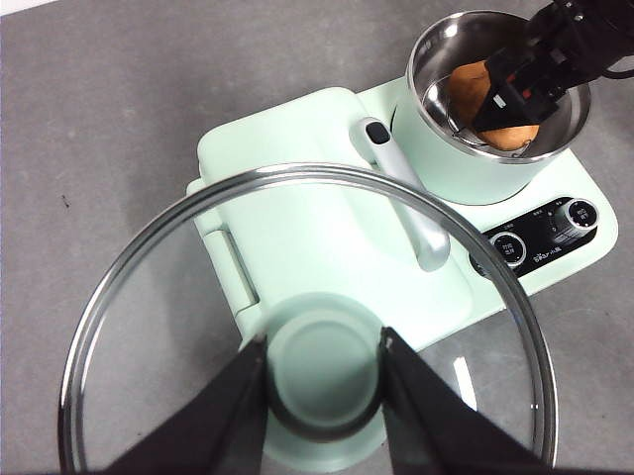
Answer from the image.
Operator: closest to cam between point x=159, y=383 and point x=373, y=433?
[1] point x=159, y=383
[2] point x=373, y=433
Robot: [2]
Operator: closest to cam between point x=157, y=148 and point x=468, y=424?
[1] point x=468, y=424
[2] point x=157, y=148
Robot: [1]
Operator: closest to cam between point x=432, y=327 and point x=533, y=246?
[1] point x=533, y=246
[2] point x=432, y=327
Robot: [2]
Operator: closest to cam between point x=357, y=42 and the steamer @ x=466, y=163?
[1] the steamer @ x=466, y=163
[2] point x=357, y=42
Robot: [1]
